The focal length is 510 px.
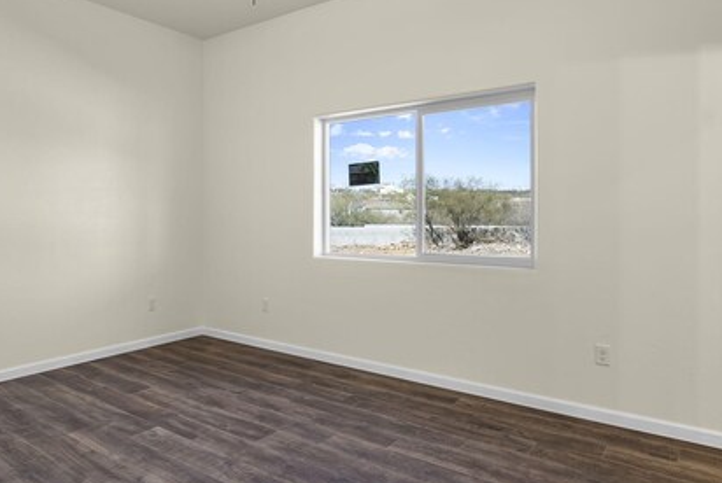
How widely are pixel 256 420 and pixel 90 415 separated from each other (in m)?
1.02

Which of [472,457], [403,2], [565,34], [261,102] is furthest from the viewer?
[261,102]

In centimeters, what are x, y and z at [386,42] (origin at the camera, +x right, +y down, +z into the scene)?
(18, -152, 385)

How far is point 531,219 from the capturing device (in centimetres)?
350

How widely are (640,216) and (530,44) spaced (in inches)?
48.7

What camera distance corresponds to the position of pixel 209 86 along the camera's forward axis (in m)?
4.96

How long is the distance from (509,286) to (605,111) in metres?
1.20

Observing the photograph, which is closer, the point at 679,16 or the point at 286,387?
the point at 679,16

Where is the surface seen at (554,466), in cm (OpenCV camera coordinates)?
(91, 106, 261)

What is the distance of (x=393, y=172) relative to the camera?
164 inches

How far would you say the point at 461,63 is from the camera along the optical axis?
3.54 metres

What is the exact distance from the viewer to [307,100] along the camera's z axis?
431 cm

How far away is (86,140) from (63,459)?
2.59 m

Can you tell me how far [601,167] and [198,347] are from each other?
3.55m

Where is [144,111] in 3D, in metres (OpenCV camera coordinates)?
(-1.99, -1.20, 4.46)

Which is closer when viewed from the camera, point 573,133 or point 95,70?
point 573,133

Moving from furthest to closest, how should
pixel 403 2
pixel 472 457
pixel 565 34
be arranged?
pixel 403 2
pixel 565 34
pixel 472 457

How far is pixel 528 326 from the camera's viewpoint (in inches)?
133

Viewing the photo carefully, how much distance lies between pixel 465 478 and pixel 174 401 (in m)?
1.88

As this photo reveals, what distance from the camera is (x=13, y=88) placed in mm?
3524

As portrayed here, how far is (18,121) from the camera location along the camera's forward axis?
3572 millimetres

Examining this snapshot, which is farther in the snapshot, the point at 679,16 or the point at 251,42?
the point at 251,42

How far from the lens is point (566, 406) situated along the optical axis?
3.26 m
